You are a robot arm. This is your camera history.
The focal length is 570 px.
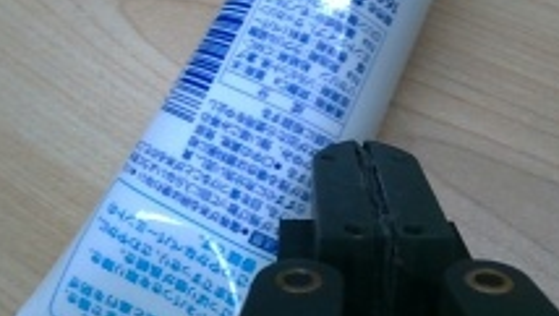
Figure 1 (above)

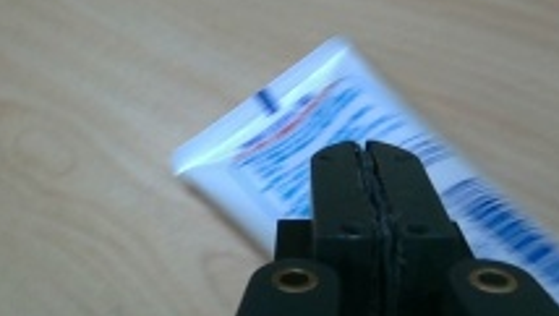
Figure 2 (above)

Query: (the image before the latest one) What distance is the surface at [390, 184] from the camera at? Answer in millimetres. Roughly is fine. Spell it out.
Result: Eighty-five millimetres.
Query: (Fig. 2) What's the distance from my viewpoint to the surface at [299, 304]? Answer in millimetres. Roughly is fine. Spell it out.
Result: Sixty-five millimetres.
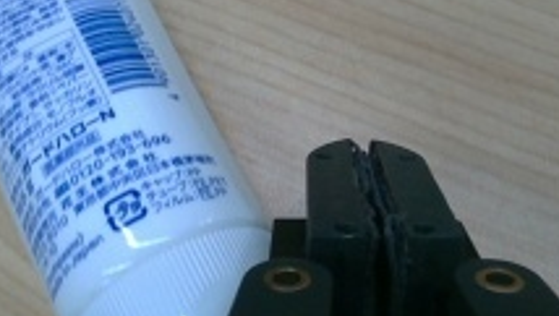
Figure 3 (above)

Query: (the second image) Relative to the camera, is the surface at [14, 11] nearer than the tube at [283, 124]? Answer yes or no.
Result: No.
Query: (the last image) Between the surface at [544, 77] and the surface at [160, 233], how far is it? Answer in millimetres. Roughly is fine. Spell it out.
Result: Ninety-five millimetres.
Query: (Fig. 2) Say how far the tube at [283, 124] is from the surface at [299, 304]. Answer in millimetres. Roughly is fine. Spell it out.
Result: One hundred six millimetres.
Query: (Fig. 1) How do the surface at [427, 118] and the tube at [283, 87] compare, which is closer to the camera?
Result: The tube at [283, 87].
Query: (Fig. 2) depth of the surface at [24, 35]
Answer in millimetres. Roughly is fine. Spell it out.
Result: Two hundred six millimetres.
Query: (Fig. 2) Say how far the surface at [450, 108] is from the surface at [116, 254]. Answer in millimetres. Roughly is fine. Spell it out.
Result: One hundred two millimetres.
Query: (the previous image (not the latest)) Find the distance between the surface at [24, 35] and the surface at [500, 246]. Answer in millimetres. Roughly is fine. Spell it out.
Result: One hundred seventy-three millimetres.
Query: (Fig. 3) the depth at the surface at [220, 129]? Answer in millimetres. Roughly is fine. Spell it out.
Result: One hundred thirty-eight millimetres.
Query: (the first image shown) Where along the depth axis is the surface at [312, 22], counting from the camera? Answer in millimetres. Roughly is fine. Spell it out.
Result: One hundred ten millimetres.
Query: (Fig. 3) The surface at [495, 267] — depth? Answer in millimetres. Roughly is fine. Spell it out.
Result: Seventy-one millimetres.
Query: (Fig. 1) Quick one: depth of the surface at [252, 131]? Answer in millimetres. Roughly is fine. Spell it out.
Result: One hundred eight millimetres.
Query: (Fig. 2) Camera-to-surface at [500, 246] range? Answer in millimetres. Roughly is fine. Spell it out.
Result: One hundred thirty millimetres.
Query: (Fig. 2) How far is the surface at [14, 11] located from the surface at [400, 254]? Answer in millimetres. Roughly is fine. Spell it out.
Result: One hundred ninety-two millimetres.
